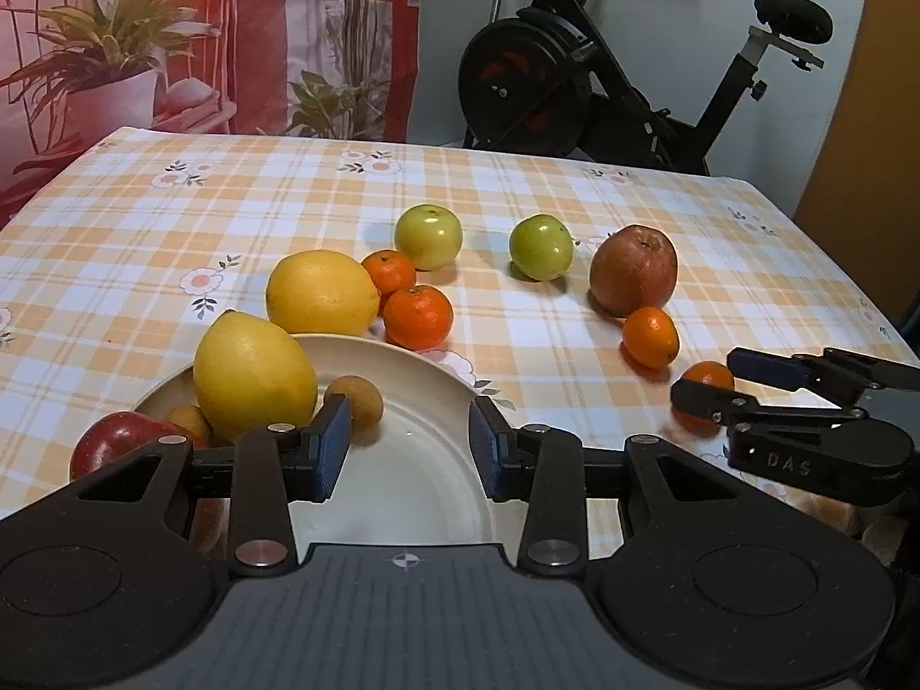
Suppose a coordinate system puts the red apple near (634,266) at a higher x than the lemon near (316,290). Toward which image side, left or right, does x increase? Right
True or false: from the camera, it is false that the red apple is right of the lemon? False
